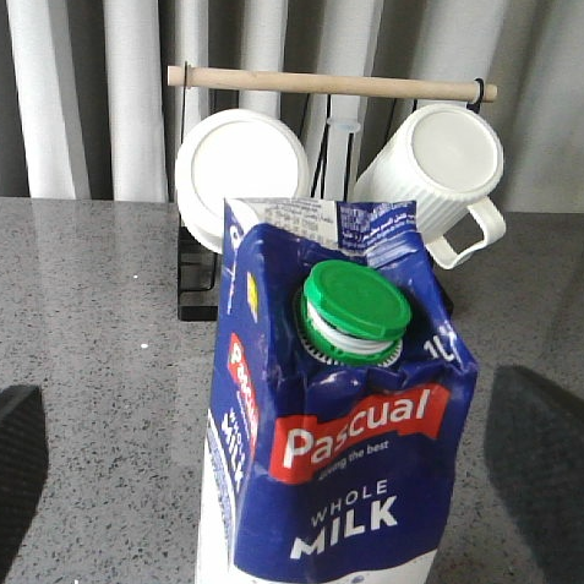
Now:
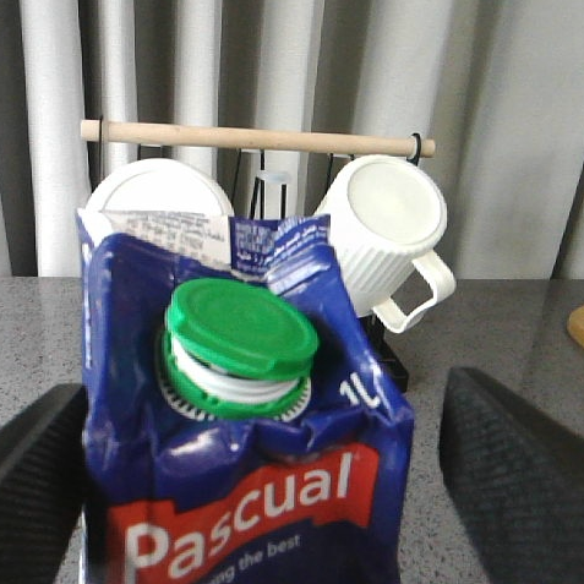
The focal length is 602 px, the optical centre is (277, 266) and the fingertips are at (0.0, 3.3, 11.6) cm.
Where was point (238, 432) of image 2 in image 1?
[357, 373]
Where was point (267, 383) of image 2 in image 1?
[375, 342]
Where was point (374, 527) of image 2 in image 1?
[440, 438]
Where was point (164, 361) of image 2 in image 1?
[303, 322]
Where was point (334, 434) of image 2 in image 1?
[421, 377]
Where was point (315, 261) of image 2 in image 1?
[406, 245]
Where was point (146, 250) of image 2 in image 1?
[281, 235]
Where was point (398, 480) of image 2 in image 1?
[462, 410]
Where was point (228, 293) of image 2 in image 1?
[346, 273]
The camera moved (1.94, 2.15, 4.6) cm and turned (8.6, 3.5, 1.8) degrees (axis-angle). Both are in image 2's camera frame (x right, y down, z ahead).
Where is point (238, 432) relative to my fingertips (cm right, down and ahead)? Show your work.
Same point in image 1: (357, 373)
Lens distortion: small
With the camera's turn undone = (357, 373) rotated by (-8.6, -3.5, -1.8) degrees = (327, 466)
Shift in x = 327 - 238 = 89 px
Pixels from centre = 327 - 277 = 50 px
Depth = (focal length × move right - pixels from centre × move ahead) / shift = (602 × 1.94 - 50 × 4.6) / 89 = (1167.88 - 230) / 89 = 937.88 / 89 = 10.5 cm
Right of the camera = (x - centre x) × depth / focal length = (238 - 277) × 10.5 / 602 = -0.7 cm
Down from the camera = (y - centre y) × depth / focal length = (432 - 266) × 10.5 / 602 = 2.9 cm
Offset = (right, down, depth) - fingertips = (-0.7, 2.9, 10.5) - (0.0, 3.3, 11.6) = (-0.7, -0.4, -1.1) cm
Between the fingers? yes
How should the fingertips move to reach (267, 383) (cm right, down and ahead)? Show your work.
Same point in image 1: (375, 342)
Lens distortion: small
With the camera's turn undone = (375, 342) rotated by (-8.6, -3.5, -1.8) degrees = (344, 433)
Shift in x = 344 - 267 = 77 px
Pixels from centre = 344 - 277 = 67 px
Depth = (focal length × move right - pixels from centre × move ahead) / shift = (602 × 1.94 - 67 × 4.6) / 77 = (1167.88 - 308.2) / 77 = 859.68 / 77 = 11.2 cm
Right of the camera = (x - centre x) × depth / focal length = (267 - 277) × 11.2 / 602 = -0.2 cm
Down from the camera = (y - centre y) × depth / focal length = (383 - 266) × 11.2 / 602 = 2.2 cm
Offset = (right, down, depth) - fingertips = (-0.2, 2.2, 11.2) - (0.0, 3.3, 11.6) = (-0.2, -1.1, -0.4) cm
Between the fingers? maybe
